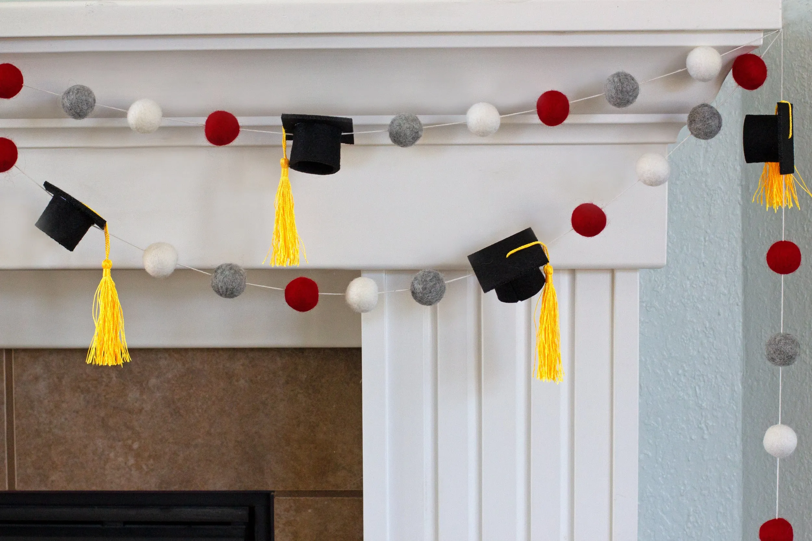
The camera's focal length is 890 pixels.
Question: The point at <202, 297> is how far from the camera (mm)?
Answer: 802 millimeters

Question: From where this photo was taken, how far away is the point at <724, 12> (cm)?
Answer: 58.7 centimeters

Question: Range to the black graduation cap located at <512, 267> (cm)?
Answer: 61.5 centimeters

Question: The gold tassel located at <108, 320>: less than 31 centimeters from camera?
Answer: no

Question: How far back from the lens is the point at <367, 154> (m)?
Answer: 0.650 meters

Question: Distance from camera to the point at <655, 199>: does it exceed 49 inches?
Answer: no

